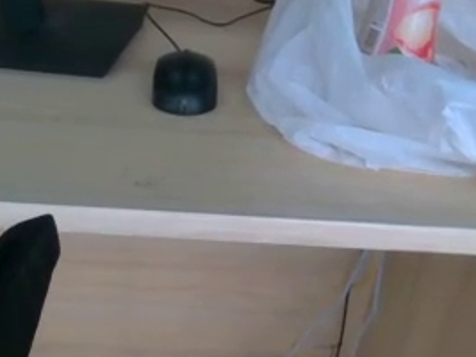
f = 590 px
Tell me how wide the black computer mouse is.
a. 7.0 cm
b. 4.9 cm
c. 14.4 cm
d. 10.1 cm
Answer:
b.
